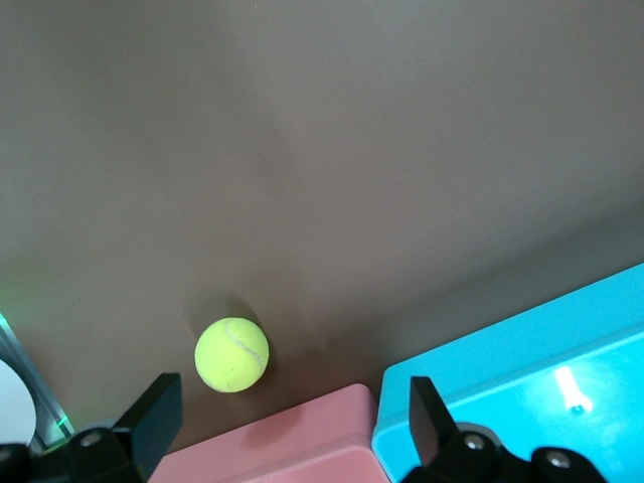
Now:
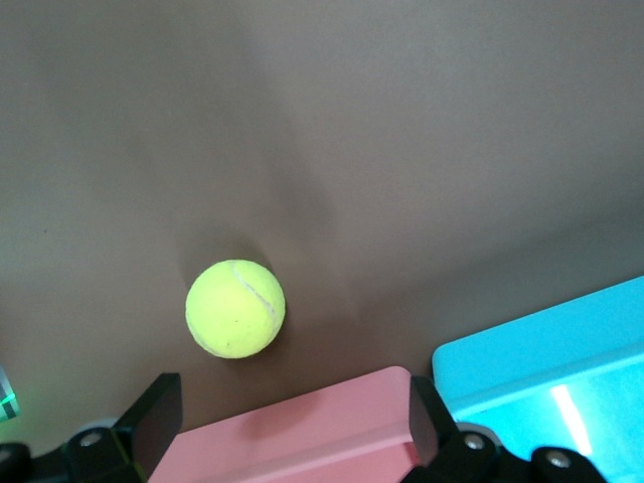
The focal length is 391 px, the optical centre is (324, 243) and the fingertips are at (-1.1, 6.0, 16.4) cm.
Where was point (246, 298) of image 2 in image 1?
[238, 352]
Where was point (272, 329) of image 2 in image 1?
[259, 370]
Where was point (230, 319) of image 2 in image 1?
[228, 368]
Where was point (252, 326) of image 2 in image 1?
[244, 371]
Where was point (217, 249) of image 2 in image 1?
[214, 308]
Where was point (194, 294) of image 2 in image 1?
[200, 350]
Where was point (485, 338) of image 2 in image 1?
[429, 357]
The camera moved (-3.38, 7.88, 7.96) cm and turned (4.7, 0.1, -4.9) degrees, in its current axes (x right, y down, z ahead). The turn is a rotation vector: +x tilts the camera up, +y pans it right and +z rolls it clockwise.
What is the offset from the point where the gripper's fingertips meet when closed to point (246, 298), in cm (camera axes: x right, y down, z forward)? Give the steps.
Same point in image 1: (238, 352)
Lens distortion: small
Corrected for the turn = (238, 352) rotated by (-4.7, -0.1, 4.9) degrees = (224, 379)
Disparity in y = 379 - 298 = 81 px
Pixels from centre = 379 - 243 = 136 px
Depth = (focal length · move down - pixels from centre · move ahead) / disparity = (391 · 7.88 - 136 · 7.96) / 81 = (3081.08 - 1082.56) / 81 = 1998.52 / 81 = 24.7 cm
Right of the camera = (x - centre x) · depth / focal length = (246 - 324) · 24.7 / 391 = -4.9 cm
Down from the camera = (y - centre y) · depth / focal length = (298 - 243) · 24.7 / 391 = 3.5 cm
From the fingertips = (right, down, depth) - fingertips = (-4.9, 3.5, 24.7) - (-1.1, 6.0, 16.4) = (-3.8, -2.5, 8.3) cm
Is that point where the fingertips would close? no
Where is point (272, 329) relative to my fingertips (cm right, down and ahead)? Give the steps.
Same point in image 1: (259, 370)
Lens distortion: small
Corrected for the turn = (259, 370) rotated by (-4.7, -0.1, 4.9) degrees = (244, 400)
Disparity in y = 400 - 329 = 71 px
Pixels from centre = 400 - 243 = 157 px
Depth = (focal length · move down - pixels from centre · move ahead) / disparity = (391 · 7.88 - 157 · 7.96) / 71 = (3081.08 - 1249.72) / 71 = 1831.36 / 71 = 25.8 cm
Right of the camera = (x - centre x) · depth / focal length = (272 - 324) · 25.8 / 391 = -3.4 cm
Down from the camera = (y - centre y) · depth / focal length = (329 - 243) · 25.8 / 391 = 5.7 cm
From the fingertips = (right, down, depth) - fingertips = (-3.4, 5.7, 25.8) - (-1.1, 6.0, 16.4) = (-2.3, -0.3, 9.4) cm
Is that point where the fingertips would close? no
